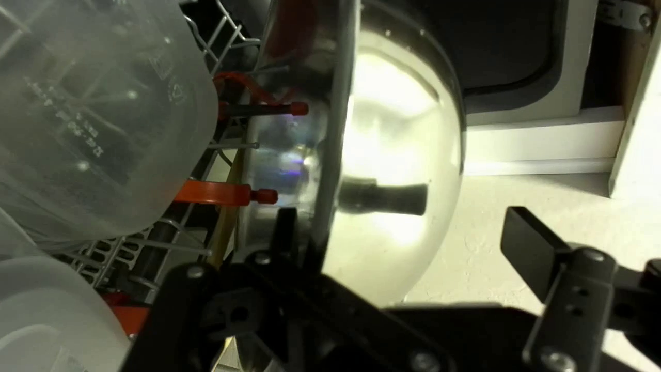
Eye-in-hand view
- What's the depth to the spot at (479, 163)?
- 18 inches.
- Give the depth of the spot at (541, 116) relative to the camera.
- 16 inches.
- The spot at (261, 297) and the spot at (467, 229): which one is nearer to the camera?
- The spot at (261, 297).
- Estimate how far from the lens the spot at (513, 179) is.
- 18 inches.
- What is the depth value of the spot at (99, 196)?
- 7 inches.
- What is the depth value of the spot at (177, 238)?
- 12 inches.
